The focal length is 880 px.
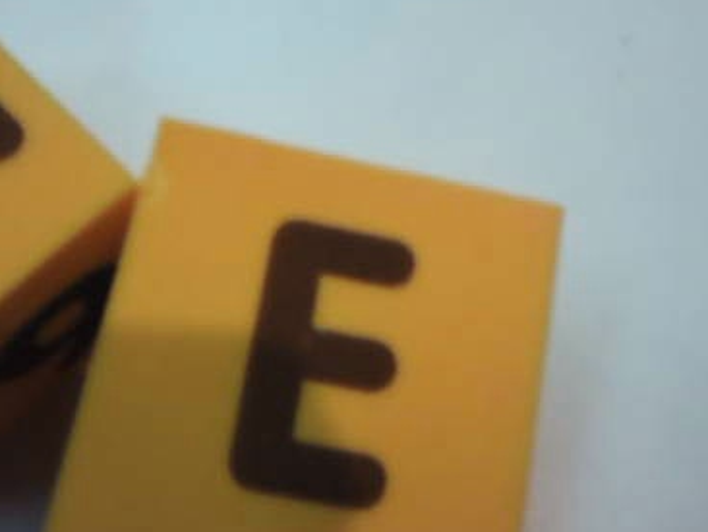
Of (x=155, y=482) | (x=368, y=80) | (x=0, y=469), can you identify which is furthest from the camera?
(x=368, y=80)

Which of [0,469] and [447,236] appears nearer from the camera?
[447,236]

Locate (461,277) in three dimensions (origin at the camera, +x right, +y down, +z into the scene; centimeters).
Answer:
(1.2, 0.1, 10.1)

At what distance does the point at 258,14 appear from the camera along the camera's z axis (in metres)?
0.161

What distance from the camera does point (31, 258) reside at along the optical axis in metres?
0.097

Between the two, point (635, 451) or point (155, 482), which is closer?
point (155, 482)

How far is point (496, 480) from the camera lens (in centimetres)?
9.6

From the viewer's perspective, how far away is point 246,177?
10.1cm

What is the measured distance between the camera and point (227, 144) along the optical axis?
102mm

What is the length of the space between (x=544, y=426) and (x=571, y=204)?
0.133ft

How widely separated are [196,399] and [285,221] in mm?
22

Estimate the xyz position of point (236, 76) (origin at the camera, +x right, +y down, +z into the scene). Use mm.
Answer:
(-21, -34, 158)

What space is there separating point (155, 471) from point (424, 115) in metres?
0.090

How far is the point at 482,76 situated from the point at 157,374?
0.309 feet

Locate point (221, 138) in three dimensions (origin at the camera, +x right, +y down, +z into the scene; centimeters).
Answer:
(-1.5, -1.5, 10.2)

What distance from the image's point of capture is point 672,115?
0.165 m

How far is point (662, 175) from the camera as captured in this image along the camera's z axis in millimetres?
162

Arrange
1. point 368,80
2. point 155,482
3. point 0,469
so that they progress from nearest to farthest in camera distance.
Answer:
point 155,482 → point 0,469 → point 368,80

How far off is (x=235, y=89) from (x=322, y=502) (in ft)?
0.285

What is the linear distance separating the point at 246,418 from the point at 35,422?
60 millimetres

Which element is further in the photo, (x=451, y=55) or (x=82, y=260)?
(x=451, y=55)

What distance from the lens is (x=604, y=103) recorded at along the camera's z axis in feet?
0.538

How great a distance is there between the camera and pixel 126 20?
6.23 inches
